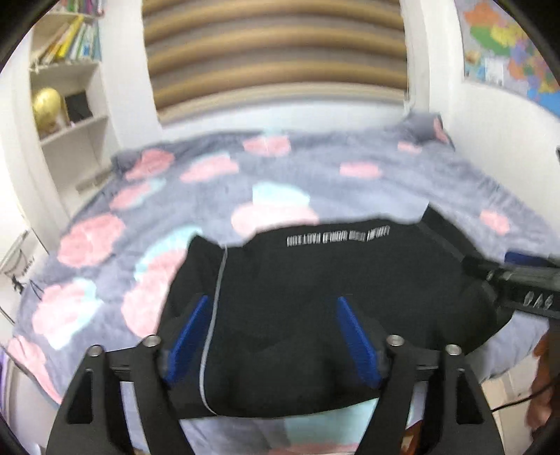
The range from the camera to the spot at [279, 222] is fifty-two centimetres.
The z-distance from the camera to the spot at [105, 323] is twenty-nine centimetres.
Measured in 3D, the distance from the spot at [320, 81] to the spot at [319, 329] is one hundred eleven centimetres.
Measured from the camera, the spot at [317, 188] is sixty-three centimetres away.
